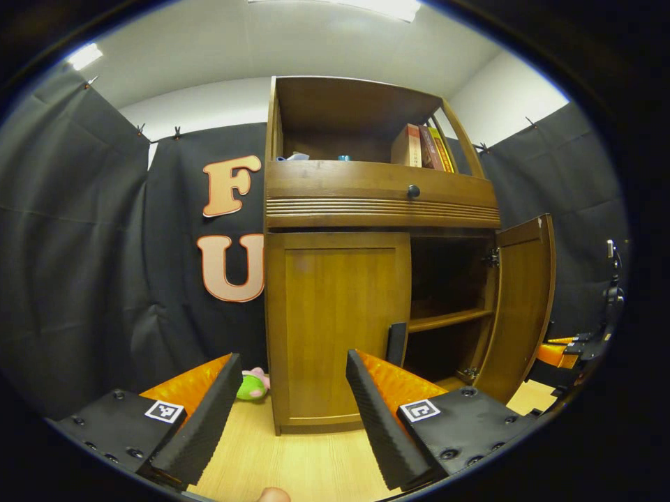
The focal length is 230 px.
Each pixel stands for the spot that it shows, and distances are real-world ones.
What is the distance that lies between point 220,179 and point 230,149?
0.466 feet

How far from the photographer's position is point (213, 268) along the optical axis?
2.178 ft

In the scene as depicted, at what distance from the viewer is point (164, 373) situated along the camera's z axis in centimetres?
58.0

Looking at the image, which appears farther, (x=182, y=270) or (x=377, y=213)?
(x=182, y=270)

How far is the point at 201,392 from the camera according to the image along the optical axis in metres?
0.071

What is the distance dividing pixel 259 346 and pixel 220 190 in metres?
0.647

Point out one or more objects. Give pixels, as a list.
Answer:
- wooden shoe cabinet (377, 202)
- drawer knob (413, 190)
- black handle (396, 343)

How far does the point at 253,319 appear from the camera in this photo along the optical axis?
694 mm

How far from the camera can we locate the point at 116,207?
1.640 ft

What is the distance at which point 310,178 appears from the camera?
32.5cm

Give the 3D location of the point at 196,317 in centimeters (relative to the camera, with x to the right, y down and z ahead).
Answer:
(-48.7, 27.7, 65.6)

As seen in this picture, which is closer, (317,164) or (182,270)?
(317,164)

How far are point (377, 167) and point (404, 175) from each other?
1.96 inches

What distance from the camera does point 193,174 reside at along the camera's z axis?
2.122 ft

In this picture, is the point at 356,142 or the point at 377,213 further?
the point at 356,142

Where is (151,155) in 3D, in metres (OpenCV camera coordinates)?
(-0.770, -0.497, 0.645)

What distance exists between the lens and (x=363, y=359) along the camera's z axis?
12.8 cm

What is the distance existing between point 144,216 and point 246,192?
432 mm
